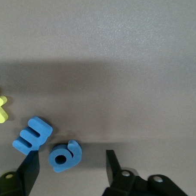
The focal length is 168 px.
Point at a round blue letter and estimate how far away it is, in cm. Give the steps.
Location: (65, 156)
Opposite edges: (49, 162), (81, 149)
Size in pixels = √((81 - 49)² + (162 - 149)²) = 35 px
Real size ≈ 3.3 cm
Depth = focal length · real size / size in pixels = 168 · 3.3 / 35 = 15.8 cm
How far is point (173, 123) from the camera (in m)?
0.157
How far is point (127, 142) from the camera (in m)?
0.162
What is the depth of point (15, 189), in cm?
9.4
